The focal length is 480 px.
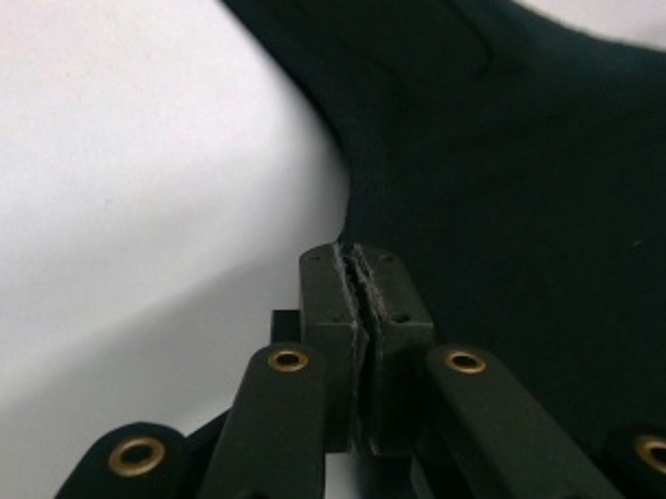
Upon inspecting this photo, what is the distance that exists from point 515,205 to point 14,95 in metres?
0.211

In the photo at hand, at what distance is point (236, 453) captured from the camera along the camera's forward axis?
0.174 ft

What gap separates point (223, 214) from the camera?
0.567 ft

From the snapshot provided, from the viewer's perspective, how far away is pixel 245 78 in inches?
8.51

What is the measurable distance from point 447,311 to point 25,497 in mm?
141

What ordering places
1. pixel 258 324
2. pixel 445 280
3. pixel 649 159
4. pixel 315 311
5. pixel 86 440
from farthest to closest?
pixel 649 159, pixel 445 280, pixel 258 324, pixel 86 440, pixel 315 311

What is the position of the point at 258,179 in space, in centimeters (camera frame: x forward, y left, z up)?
(18.7, 3.0, 2.8)

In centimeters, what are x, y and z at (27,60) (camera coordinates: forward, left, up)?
(18.1, 12.1, 7.5)

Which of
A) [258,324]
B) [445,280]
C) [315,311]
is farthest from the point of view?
[445,280]

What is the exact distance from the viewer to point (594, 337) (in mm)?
197

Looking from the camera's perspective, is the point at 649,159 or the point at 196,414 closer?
the point at 196,414

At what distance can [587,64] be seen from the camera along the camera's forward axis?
0.307 metres

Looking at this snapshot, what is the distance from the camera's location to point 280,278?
16.7cm

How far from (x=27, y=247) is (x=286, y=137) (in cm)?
10.8

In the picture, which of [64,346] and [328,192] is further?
[328,192]

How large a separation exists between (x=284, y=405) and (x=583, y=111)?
281 millimetres

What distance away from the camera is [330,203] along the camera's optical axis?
19.3 centimetres

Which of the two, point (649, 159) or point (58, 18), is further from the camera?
point (649, 159)

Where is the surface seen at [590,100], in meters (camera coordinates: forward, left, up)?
(0.286, -0.149, 0.087)

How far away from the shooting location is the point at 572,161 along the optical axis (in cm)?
25.5

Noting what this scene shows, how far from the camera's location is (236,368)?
0.145 meters

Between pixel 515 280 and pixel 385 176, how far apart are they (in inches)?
2.68
